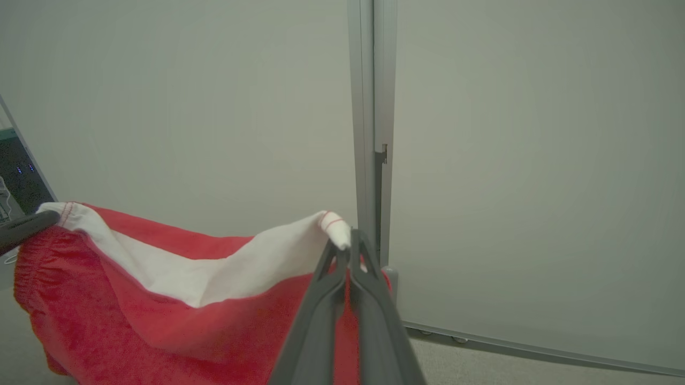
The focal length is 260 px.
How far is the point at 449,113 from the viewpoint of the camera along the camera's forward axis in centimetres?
41.1

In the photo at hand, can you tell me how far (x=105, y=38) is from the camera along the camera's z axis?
0.53m

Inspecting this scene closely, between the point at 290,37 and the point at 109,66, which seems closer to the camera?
the point at 290,37

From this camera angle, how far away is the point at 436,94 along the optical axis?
0.41 metres

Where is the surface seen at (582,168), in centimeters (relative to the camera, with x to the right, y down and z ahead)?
(36.3, -6.8, 38.7)

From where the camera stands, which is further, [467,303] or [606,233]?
[467,303]

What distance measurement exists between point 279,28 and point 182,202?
1.635ft

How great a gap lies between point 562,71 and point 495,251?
0.30 metres

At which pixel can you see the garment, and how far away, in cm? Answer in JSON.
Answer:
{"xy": [177, 299], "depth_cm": 18.3}

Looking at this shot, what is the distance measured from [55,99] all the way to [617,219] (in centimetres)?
124.2

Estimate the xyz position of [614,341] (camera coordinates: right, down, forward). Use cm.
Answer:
(54.9, 25.9, 50.2)

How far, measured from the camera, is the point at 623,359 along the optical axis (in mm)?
513

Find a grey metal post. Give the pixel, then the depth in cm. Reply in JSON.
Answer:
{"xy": [367, 123], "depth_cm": 46.4}

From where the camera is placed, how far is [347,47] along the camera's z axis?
0.42m

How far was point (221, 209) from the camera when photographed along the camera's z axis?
0.66 meters

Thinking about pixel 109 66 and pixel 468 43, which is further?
pixel 109 66

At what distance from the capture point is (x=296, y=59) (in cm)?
44.5

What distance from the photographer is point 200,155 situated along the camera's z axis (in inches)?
23.68

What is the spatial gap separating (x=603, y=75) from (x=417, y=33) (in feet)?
0.83
